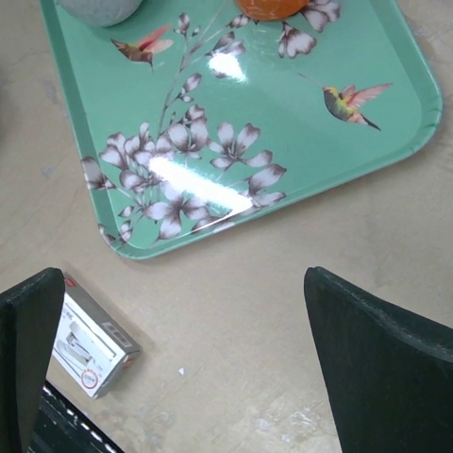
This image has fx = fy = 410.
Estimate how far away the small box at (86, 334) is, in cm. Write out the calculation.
Real span ≈ 6.1 cm
Edges: (59, 362), (108, 313)
Apparent span = sqrt((108 - 59)^2 + (362 - 313)^2) = 69 px
Depth = focal length * real span / apparent span = 410 * 6.1 / 69 = 36.2 cm
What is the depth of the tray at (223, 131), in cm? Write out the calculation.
Real span ≈ 31.5 cm
Edges: (75, 134), (416, 45)
Apparent span = sqrt((416 - 75)^2 + (134 - 45)^2) = 352 px
Depth = focal length * real span / apparent span = 410 * 31.5 / 352 = 36.7 cm
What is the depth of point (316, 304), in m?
0.137
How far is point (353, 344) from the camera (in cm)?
10.7
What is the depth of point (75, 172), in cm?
43.3
